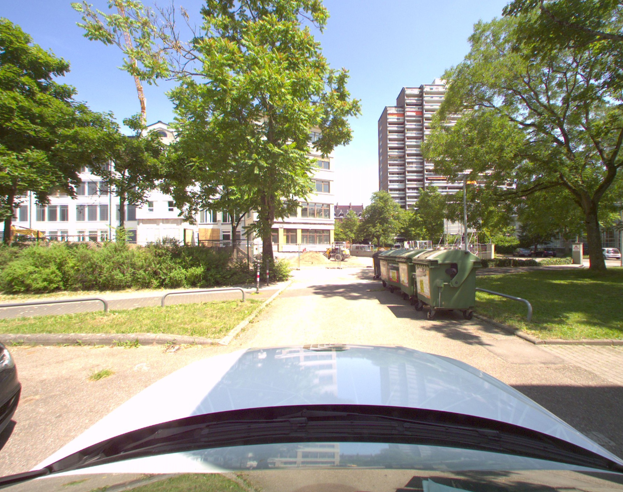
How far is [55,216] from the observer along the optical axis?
4539cm

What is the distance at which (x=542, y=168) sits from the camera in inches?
553

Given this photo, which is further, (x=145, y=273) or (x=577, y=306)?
(x=145, y=273)

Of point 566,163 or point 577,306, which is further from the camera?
point 566,163

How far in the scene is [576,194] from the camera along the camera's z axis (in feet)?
42.5

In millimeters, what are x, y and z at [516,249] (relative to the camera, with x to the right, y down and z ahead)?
(38994, 645, 49102)

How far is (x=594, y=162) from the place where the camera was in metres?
18.4

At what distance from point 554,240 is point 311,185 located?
55.4 meters

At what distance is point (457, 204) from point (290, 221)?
26.9m

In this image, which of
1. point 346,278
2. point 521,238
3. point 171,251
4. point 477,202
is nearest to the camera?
point 171,251

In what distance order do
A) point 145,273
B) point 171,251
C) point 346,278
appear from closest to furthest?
point 145,273
point 171,251
point 346,278

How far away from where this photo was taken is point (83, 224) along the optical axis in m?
45.1

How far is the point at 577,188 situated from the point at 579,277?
4749mm

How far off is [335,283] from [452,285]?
280 inches

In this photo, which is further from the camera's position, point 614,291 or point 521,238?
point 521,238

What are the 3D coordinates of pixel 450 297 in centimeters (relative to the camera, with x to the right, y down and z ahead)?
(284, 104, 534)

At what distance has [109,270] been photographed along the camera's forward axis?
31.5ft

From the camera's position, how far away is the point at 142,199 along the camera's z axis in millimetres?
11501

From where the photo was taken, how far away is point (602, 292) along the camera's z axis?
7.27 metres

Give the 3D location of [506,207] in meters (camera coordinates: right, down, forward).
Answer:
(12.63, -2.46, 16.70)

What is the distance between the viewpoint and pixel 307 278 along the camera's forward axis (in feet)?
47.3

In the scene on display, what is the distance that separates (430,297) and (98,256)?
10745mm

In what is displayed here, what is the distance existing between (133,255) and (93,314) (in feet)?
16.8
